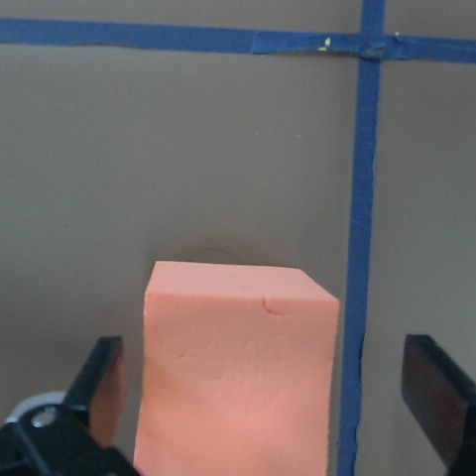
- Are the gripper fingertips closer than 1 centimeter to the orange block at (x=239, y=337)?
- No
